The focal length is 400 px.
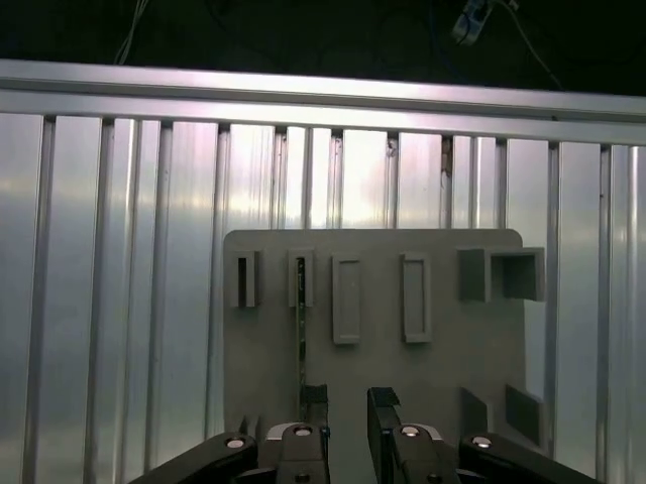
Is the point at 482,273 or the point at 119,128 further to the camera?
the point at 119,128

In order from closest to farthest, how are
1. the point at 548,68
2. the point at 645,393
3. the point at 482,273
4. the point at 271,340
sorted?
the point at 482,273 < the point at 271,340 < the point at 645,393 < the point at 548,68

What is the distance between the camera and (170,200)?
277 mm

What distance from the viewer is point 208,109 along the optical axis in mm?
278

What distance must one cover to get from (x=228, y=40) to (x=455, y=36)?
0.628 metres

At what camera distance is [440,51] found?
43.45 inches

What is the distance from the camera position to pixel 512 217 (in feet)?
0.941

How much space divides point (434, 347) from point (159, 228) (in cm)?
20.6

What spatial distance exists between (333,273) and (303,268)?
0.022m

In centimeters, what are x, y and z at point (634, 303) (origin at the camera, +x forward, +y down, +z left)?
(28.9, 4.0, -22.9)

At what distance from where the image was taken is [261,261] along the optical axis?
268mm

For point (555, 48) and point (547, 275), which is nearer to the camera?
point (547, 275)

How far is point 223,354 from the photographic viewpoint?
26.7 cm

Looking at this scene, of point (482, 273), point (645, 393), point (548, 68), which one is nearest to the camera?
point (482, 273)

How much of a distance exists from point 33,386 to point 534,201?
0.372 meters

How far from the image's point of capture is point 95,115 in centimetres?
27.5

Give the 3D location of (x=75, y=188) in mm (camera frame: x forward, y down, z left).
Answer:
(273, -41, 170)

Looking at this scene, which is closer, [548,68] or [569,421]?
[569,421]

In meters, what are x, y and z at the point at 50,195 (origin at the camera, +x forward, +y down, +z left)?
(0.273, -0.037, 0.187)

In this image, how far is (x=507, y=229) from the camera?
28.0 cm

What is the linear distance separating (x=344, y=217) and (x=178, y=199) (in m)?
0.116

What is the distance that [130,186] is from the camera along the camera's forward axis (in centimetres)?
27.6
